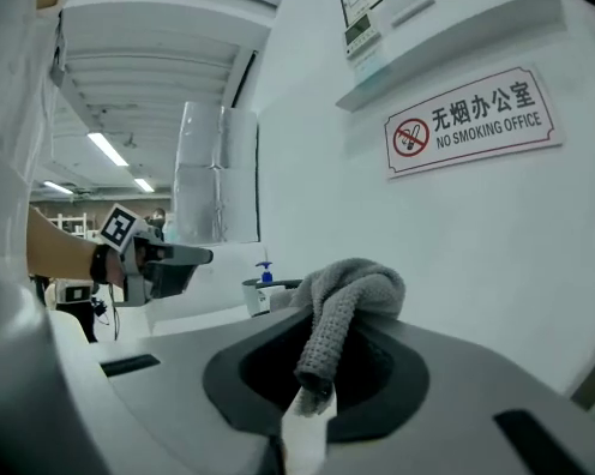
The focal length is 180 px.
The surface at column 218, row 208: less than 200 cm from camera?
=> yes
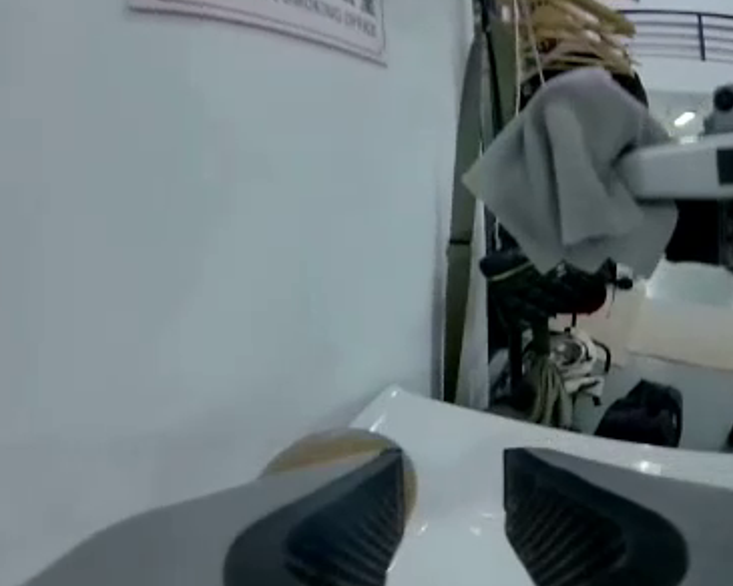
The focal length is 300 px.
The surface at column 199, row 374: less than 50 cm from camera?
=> yes
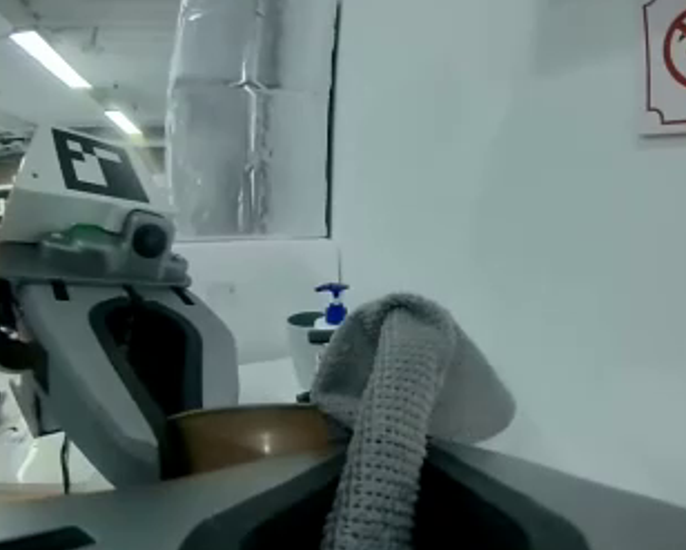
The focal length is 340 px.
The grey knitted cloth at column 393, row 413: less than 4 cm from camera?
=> no
